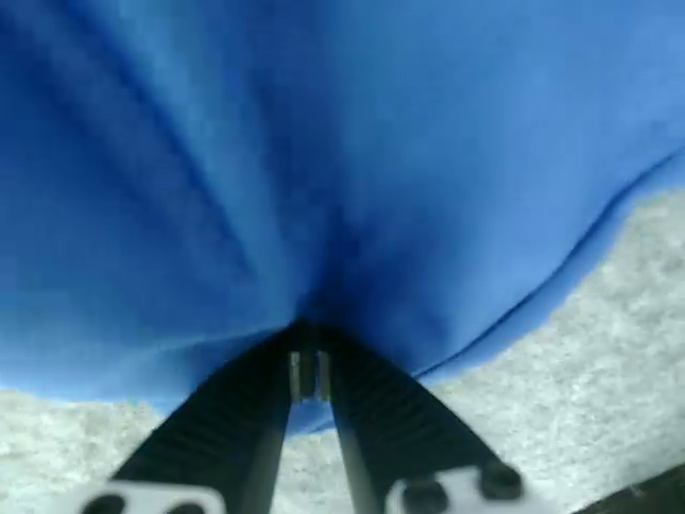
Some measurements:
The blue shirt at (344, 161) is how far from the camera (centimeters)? about 10.5 cm
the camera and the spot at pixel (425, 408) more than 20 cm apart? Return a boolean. false
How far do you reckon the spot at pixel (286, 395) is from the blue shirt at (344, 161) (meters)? about 0.057 m
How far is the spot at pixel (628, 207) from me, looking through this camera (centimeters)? about 11.3 cm
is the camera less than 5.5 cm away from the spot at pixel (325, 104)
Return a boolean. false
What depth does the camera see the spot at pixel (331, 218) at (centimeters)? about 11.4 cm
